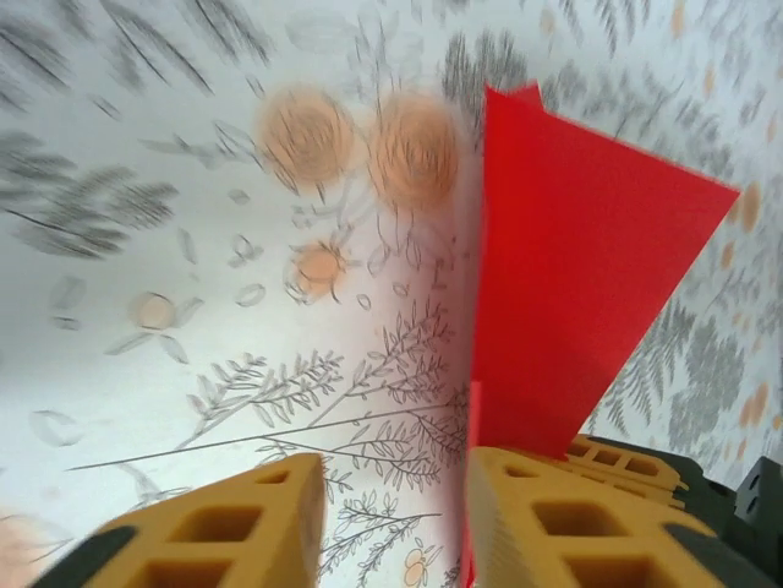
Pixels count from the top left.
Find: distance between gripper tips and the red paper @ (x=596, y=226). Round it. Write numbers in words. Four inches.
